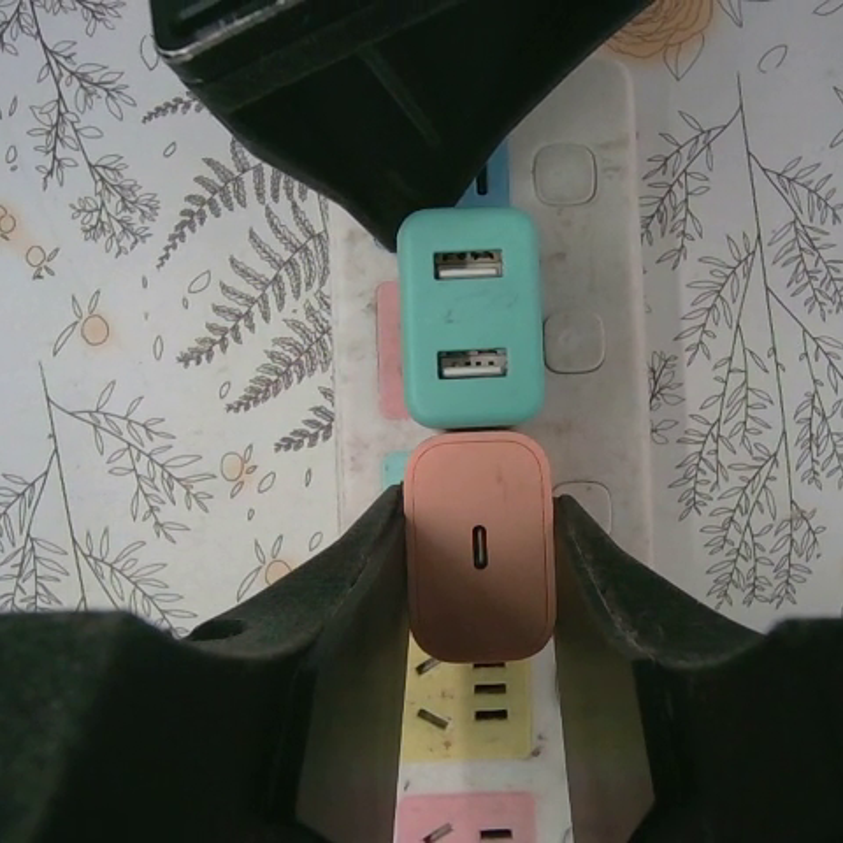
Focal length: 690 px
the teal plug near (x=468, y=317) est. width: 0.025 meters
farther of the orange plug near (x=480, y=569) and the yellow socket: The yellow socket
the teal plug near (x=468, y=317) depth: 0.123 meters
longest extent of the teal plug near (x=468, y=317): 0.039 meters
